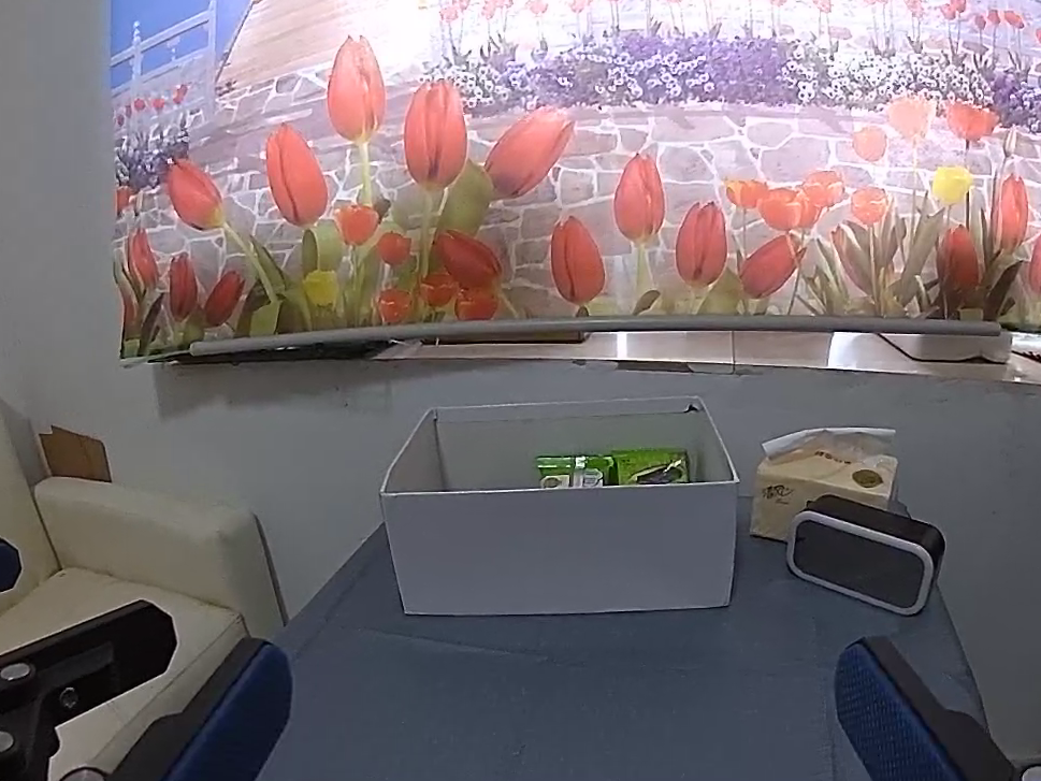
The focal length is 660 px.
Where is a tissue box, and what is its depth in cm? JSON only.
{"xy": [804, 475], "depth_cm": 58.9}
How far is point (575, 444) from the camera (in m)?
0.698
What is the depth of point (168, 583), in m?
1.022
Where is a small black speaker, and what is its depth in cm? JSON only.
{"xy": [881, 558], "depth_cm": 50.0}
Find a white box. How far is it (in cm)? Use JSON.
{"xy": [481, 538], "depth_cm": 51.9}
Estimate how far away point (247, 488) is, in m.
1.013
